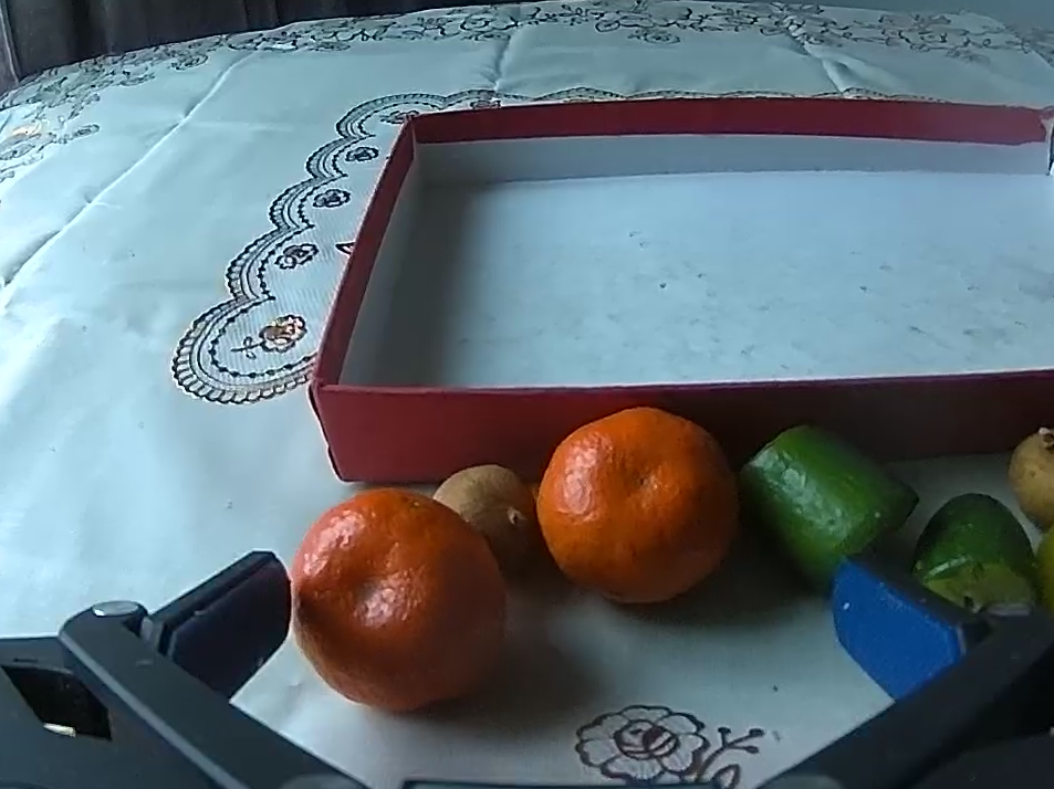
the green fruit located at (816, 494) span across: 2.8 cm
deeper object, the green fruit located at (816, 494) vs the red box: the red box
